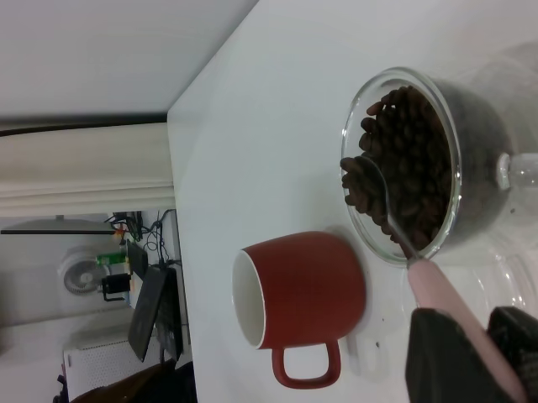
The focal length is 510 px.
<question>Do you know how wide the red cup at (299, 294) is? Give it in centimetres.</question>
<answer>10</answer>
